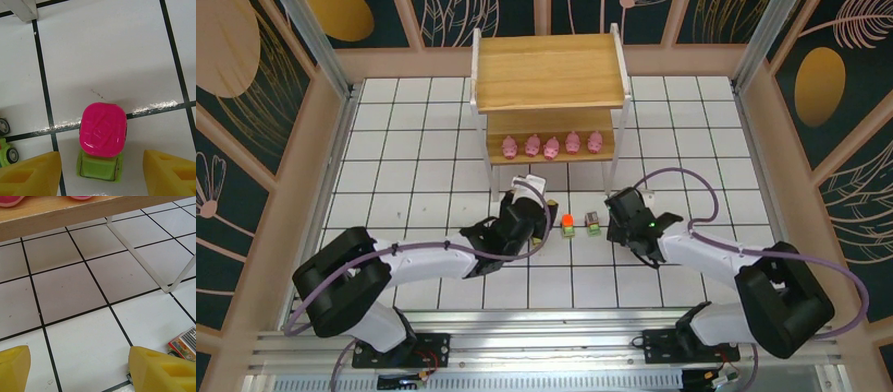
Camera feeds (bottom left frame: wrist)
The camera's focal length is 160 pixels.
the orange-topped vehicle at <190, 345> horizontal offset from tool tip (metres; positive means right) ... +0.118
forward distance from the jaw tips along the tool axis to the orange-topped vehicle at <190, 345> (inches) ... 2.3
